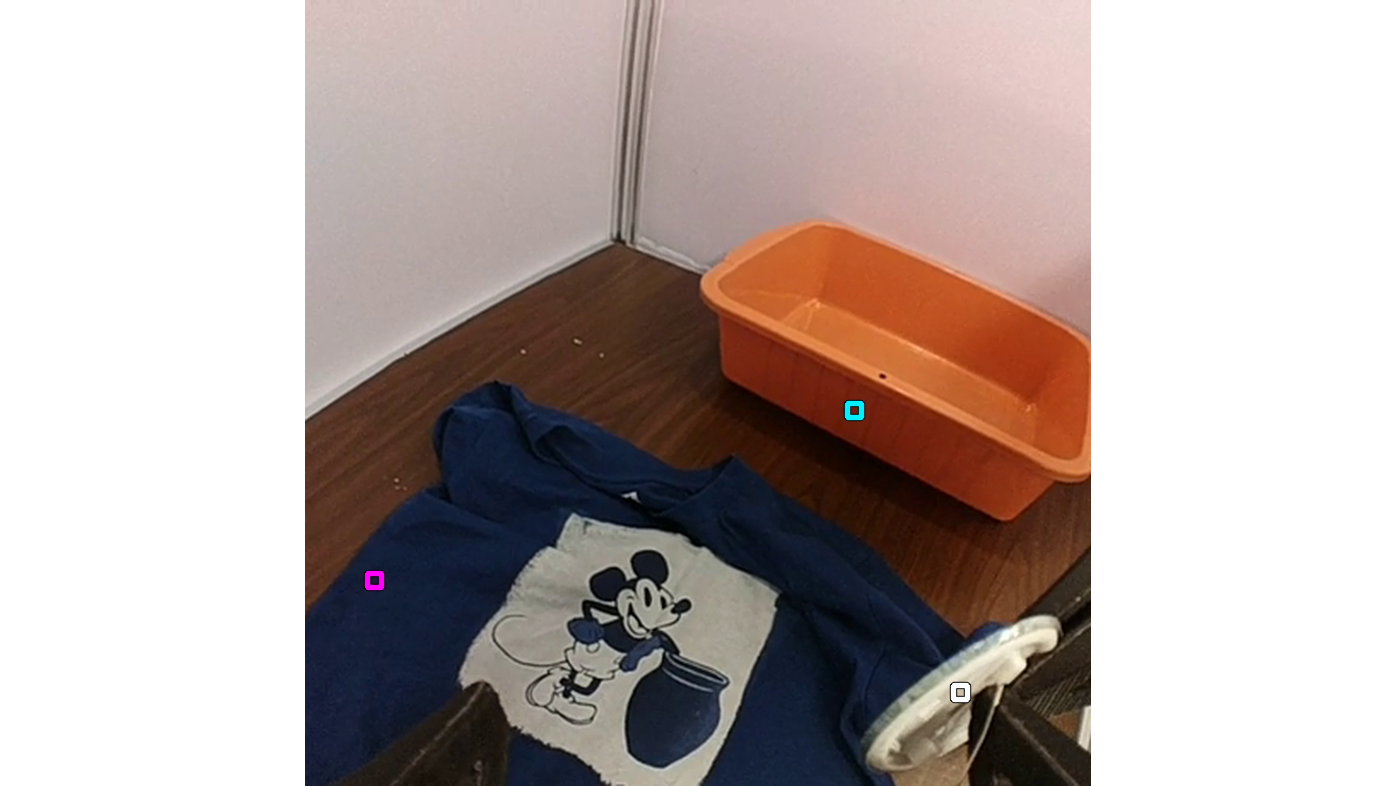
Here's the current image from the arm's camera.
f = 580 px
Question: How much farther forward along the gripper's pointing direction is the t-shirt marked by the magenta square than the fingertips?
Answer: 20.5 cm.

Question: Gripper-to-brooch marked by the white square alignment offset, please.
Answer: Right: 3.7 cm and up: 1.1 cm.

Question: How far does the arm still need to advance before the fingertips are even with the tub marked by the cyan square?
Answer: 38.2 cm.

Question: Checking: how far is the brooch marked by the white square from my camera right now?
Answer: 8.4 cm.

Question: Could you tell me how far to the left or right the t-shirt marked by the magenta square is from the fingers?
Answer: Left: 25.7 cm.

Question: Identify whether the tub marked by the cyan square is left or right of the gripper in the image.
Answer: Right.

